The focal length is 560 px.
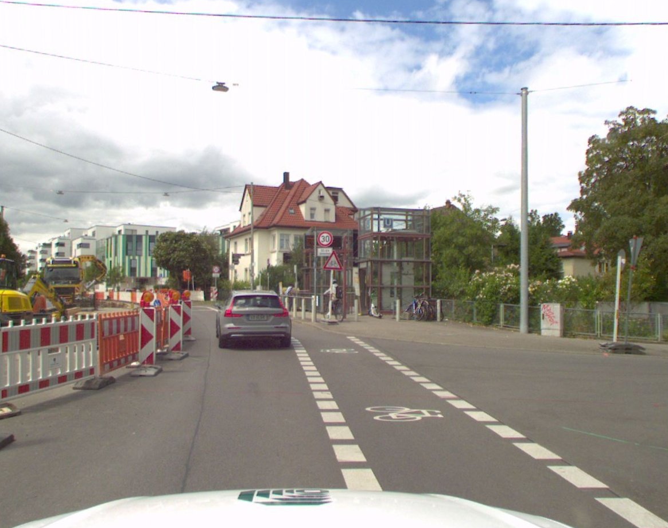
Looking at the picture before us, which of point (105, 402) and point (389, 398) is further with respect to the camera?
point (389, 398)

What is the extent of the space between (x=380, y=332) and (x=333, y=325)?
2528 millimetres

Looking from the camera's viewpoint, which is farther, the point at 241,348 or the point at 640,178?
the point at 640,178

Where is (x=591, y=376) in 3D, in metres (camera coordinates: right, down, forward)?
(4.49, 1.99, 10.44)

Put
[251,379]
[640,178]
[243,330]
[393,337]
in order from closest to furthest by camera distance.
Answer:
[251,379]
[243,330]
[393,337]
[640,178]

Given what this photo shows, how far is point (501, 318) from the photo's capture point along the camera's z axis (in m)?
21.5

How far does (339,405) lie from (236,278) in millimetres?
56235

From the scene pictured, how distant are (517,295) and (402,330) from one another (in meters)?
5.33

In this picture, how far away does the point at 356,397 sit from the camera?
303 inches

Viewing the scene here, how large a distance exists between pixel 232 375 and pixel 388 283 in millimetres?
17203

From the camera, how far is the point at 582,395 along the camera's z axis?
8.38 m

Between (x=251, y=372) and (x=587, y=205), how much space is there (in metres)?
44.5

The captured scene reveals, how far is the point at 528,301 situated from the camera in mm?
20012

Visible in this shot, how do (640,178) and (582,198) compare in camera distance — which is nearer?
(640,178)

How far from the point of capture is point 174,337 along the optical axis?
1205 cm

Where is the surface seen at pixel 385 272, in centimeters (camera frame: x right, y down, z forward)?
(220, 42, 2623)

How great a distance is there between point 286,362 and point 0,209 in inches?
2259

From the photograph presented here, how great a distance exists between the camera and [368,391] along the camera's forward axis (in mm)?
8079

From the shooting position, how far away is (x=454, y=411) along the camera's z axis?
22.9 feet

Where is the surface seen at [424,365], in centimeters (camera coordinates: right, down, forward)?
(169, 199, 1113)

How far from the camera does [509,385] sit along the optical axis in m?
9.03

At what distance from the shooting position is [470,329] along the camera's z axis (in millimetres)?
20724

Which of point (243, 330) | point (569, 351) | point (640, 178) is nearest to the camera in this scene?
point (243, 330)
